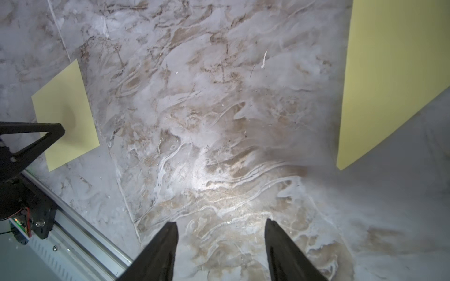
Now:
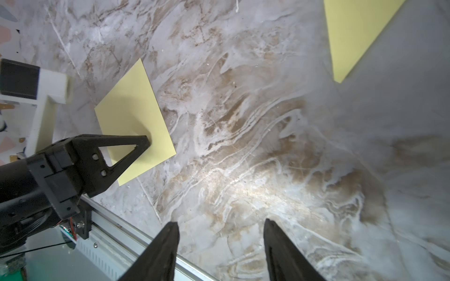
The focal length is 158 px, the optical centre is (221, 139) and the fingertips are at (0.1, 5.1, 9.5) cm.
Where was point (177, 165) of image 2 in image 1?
[169, 190]
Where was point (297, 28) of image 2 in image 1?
[314, 105]
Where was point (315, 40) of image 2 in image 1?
[327, 123]
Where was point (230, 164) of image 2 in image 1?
[226, 206]
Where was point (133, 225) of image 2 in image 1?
[106, 237]
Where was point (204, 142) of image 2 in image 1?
[204, 177]
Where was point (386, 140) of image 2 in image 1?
[364, 225]
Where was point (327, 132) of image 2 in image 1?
[319, 204]
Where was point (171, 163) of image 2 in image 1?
[163, 187]
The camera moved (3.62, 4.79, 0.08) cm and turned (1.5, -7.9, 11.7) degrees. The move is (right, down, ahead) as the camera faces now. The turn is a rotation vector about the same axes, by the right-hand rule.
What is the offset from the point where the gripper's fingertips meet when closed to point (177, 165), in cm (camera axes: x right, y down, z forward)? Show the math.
Match in image 1: (169, 190)
Lens distortion: small
Without the rotation = (169, 190) rotated by (-1.5, 7.9, -11.7) degrees = (203, 200)
Shift in y = 200 − 165 = 35 px
Pixels from centre = 200 − 139 = 61 px
Depth = (focal length × move down − pixels from centre × move ahead) / shift = (158 × 4.79 − 61 × 0.08) / 35 = (756.82 − 4.88) / 35 = 751.94 / 35 = 21.5 cm
Right of the camera ≈ -6.1 cm
Down from the camera ≈ 3.2 cm
Offset = (right, down, depth) − fingertips = (-6.1, 3.2, 21.5) − (0.1, 5.1, 9.5) = (-6.2, -1.9, 12.0) cm
Is that point where the fingertips would close? no
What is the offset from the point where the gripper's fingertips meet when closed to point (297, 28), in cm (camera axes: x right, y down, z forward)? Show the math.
Match in image 1: (314, 105)
Lens distortion: small
Without the rotation = (314, 105) rotated by (-1.5, 7.9, -11.7) degrees = (336, 84)
Shift in y = 84 − 28 = 56 px
Pixels from centre = 84 − 139 = -55 px
Depth = (focal length × move down − pixels from centre × move ahead) / shift = (158 × 4.79 − (-55) × 0.08) / 56 = (756.82 − (-4.4)) / 56 = 761.22 / 56 = 13.6 cm
Right of the camera ≈ 6.5 cm
Down from the camera ≈ -9.0 cm
Offset = (right, down, depth) − fingertips = (6.5, -9.0, 13.6) − (0.1, 5.1, 9.5) = (6.4, -14.1, 4.1) cm
Is that point where the fingertips would close? no
